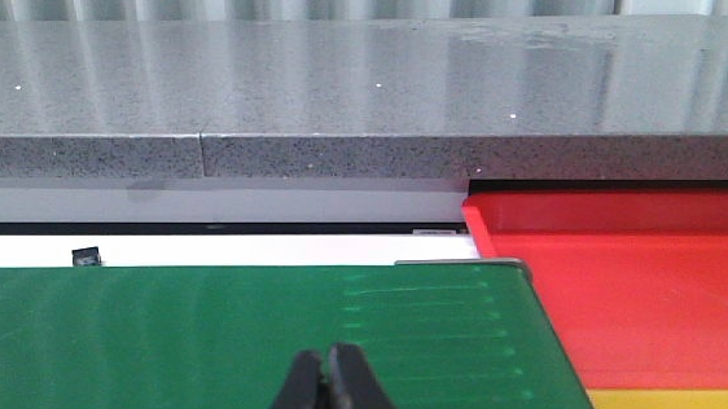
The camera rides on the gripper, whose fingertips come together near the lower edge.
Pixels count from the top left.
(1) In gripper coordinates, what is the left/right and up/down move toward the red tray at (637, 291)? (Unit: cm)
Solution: 22.2 right, then 13.8 down
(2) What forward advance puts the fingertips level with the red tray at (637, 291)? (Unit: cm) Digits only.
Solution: 32.1
